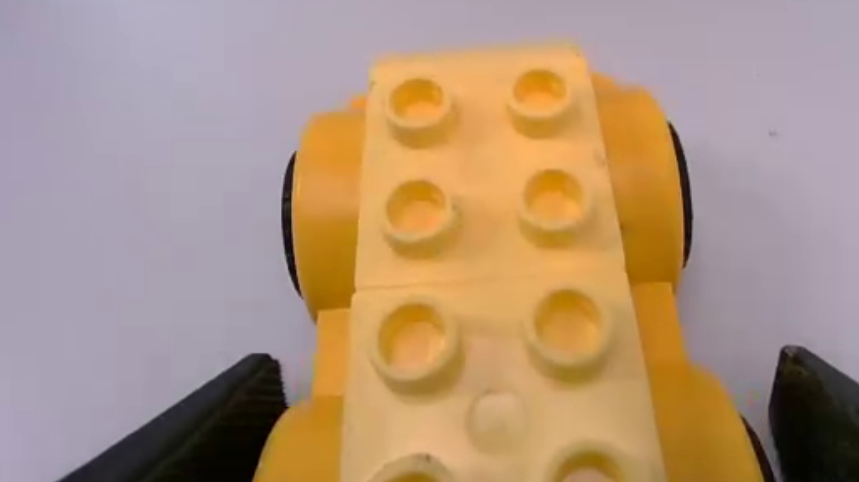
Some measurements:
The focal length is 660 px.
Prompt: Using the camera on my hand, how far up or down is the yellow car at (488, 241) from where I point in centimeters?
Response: Up: 3.0 cm.

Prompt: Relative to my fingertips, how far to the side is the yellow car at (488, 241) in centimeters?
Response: Left: 0.4 cm.

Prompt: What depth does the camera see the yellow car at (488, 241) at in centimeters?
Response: 7.5 cm.

